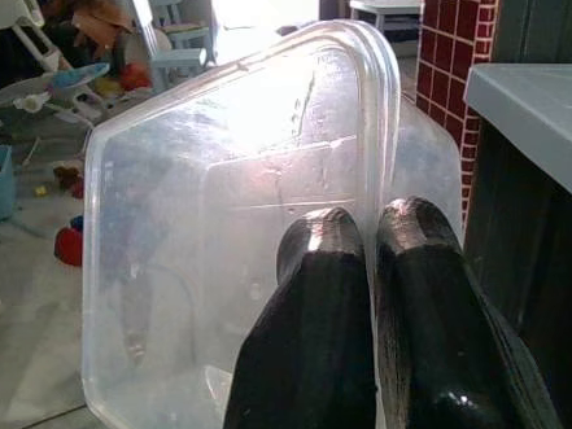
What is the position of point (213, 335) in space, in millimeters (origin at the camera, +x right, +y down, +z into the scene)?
(-22, 37, 168)

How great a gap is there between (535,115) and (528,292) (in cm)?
41.5

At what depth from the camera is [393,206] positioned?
9.2 cm

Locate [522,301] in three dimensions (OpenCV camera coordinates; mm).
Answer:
(349, 129, 764)

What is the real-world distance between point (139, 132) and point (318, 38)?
80 millimetres

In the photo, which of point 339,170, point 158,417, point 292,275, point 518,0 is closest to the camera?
point 292,275

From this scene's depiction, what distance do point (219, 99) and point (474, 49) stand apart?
556mm

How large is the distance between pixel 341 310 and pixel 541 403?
2.6cm

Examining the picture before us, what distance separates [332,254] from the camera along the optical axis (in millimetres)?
77

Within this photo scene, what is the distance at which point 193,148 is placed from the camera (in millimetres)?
162

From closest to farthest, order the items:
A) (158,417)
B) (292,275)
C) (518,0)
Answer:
(292,275) → (158,417) → (518,0)

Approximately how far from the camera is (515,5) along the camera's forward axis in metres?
0.577

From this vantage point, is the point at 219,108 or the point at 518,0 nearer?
the point at 219,108

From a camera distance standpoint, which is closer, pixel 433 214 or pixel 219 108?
pixel 433 214

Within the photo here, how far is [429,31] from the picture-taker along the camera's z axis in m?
0.711

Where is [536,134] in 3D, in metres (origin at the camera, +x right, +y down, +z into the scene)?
(0.206, -0.066, 0.419)

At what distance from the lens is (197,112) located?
0.485 ft

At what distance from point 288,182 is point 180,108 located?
0.038 meters

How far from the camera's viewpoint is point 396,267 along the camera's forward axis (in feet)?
0.252

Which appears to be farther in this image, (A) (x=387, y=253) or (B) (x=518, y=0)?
(B) (x=518, y=0)

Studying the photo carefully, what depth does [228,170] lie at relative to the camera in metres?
0.157

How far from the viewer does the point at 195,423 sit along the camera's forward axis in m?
0.153
